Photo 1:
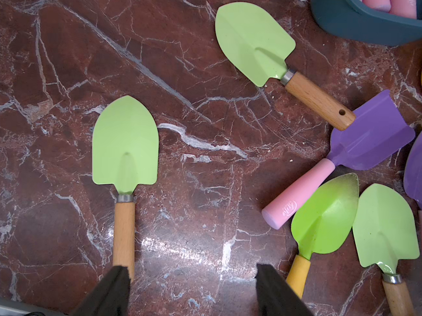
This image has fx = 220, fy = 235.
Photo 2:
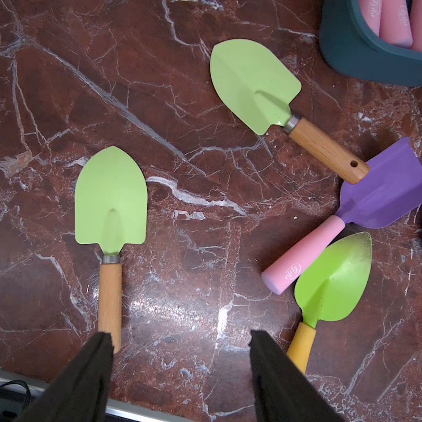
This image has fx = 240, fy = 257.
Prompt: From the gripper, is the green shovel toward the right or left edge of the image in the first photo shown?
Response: left

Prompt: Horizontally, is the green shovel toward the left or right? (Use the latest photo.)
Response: left

